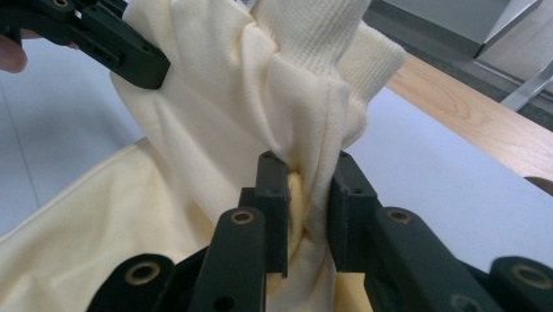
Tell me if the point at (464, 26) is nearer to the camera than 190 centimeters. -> yep
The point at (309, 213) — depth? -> 9.1 centimeters
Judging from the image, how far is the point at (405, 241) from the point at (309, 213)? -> 3.5 centimeters
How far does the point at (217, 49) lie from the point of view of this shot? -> 9.5 centimeters
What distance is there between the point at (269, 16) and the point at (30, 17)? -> 10.6 centimeters
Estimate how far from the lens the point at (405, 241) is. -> 6.0 centimeters
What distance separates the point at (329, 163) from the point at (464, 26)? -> 155.0 centimeters
